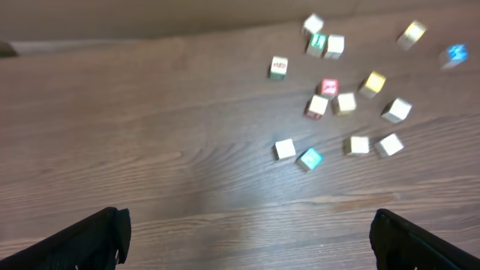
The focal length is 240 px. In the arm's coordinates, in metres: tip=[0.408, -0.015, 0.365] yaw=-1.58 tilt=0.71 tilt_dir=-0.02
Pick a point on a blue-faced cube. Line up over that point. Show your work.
Blue-faced cube: at (310, 160)
Spot straight below the gripper: (237, 203)
Offset right in the image ≈ 0.132 m
Offset up in the image ≈ 0.079 m
Image right, in the arm's axes = (cos(yaw), sin(yaw)) = (cos(-1.58), sin(-1.58)) = (-0.009, -1.000)
Image up, in the arm's axes = (-sin(yaw), cos(yaw)) = (1.000, -0.009)
Move = offset right × image right + offset up × image up = 0.132 × (-0.009, -1.000) + 0.079 × (1.000, -0.009) = (0.078, -0.133) m
New position = tip + move = (0.408, -0.015) + (0.078, -0.133) = (0.486, -0.148) m
Length of the move = √(0.078² + (-0.133)²) = 0.154 m
Lined up before the move (within 0.02 m)? 0.154 ≥ 0.02, so no
